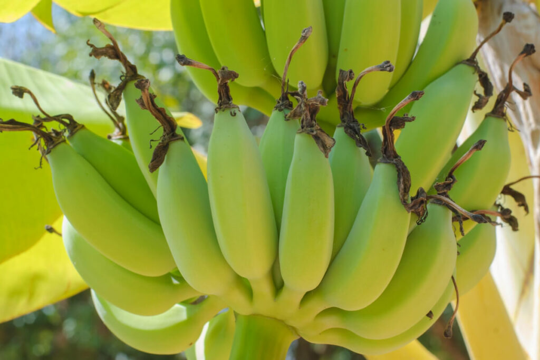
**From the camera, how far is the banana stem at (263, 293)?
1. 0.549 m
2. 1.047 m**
1

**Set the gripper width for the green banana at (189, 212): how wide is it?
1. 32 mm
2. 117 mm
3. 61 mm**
1

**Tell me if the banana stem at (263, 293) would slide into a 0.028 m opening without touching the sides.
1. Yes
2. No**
1

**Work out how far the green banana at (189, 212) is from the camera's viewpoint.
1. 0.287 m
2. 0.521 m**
2

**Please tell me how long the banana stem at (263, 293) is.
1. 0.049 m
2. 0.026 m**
2

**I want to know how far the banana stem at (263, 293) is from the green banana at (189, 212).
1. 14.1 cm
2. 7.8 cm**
2

